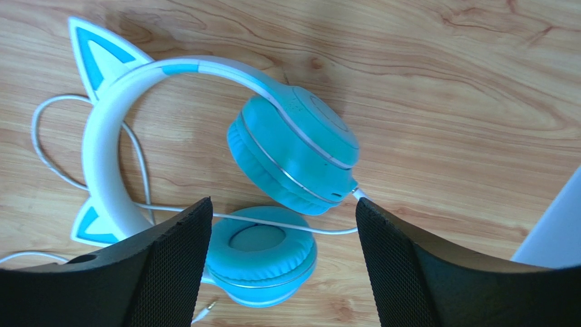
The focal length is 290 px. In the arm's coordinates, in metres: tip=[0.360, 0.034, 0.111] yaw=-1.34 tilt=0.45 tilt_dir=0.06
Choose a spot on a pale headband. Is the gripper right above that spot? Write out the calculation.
Pale headband: at (109, 129)
Going straight down, the gripper lands at: (283, 183)
Offset right in the picture ≈ -0.125 m
Offset up in the picture ≈ 0.012 m
Picture right, in the arm's axes = (cos(yaw), sin(yaw)) = (cos(-1.34), sin(-1.34)) = (0.229, -0.973)
Picture up, in the arm's axes = (-sin(yaw), cos(yaw)) = (0.973, 0.229)
Move = offset right × picture right + offset up × picture up = -0.125 × (0.229, -0.973) + 0.012 × (0.973, 0.229) = (-0.017, 0.124) m
New position = tip + move = (0.360, 0.034) + (-0.017, 0.124) = (0.343, 0.158) m
Length of the move = √((-0.017)² + 0.124²) = 0.125 m
Lined up (within 0.02 m)? 0.125 ≥ 0.02, so no
